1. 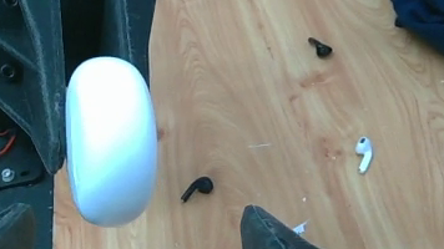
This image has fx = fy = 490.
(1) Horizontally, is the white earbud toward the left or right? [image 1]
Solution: Right.
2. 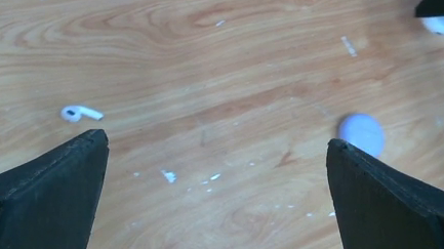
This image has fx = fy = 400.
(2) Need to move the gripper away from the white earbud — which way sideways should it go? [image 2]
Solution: Right.
